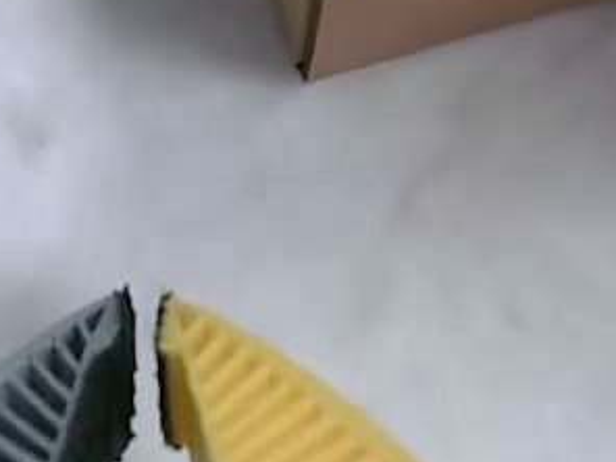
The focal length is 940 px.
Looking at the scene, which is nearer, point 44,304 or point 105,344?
point 105,344

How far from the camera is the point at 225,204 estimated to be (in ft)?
0.56

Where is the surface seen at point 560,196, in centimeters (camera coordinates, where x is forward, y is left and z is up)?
(17.3, -4.4, 0.6)

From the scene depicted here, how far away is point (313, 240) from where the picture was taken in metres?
0.17

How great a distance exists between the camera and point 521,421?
0.552ft

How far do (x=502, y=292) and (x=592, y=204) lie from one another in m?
0.02

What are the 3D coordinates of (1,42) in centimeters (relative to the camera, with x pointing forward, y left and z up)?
(17.3, 5.9, 3.6)

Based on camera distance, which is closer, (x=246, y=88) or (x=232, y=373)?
(x=232, y=373)

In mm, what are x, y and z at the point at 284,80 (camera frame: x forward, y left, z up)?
(175, 4, 28)

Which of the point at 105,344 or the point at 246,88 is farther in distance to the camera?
the point at 246,88

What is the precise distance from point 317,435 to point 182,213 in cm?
7.3

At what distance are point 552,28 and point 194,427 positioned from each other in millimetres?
103

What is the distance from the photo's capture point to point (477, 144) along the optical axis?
0.570ft

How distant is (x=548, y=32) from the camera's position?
174mm

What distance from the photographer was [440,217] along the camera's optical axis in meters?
0.17

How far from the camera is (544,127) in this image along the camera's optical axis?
172mm

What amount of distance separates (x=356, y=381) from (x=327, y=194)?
33 millimetres

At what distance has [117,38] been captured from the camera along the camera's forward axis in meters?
0.17

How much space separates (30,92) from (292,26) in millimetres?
52

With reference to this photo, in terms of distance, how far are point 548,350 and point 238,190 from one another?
0.197ft

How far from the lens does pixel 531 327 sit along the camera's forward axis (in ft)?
0.56
